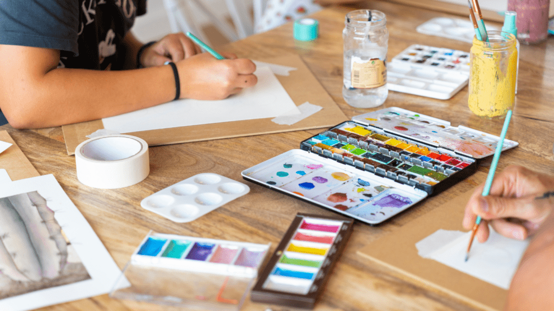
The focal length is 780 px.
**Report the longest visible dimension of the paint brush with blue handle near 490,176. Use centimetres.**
17.2

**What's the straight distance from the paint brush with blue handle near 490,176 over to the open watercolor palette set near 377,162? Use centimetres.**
17.9

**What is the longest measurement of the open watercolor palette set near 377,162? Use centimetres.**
35.4

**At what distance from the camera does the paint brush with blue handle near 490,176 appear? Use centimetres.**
84.9

